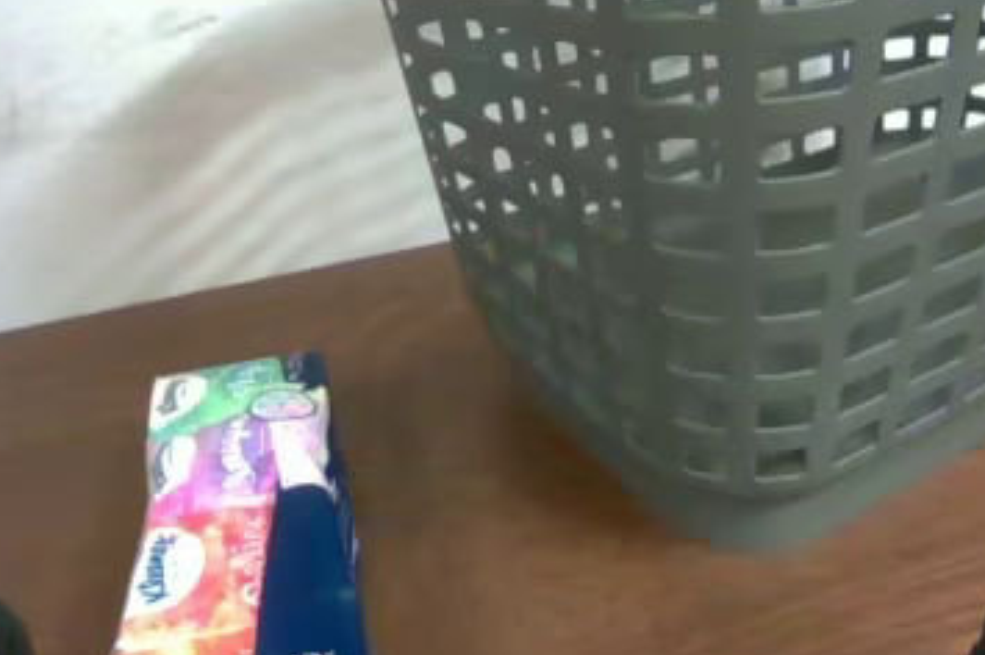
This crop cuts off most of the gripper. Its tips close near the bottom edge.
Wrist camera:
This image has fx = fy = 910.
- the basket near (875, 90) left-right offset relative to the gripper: Right by 8.8 centimetres.
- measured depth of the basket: 23.2 centimetres.
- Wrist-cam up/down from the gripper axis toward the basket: Up.
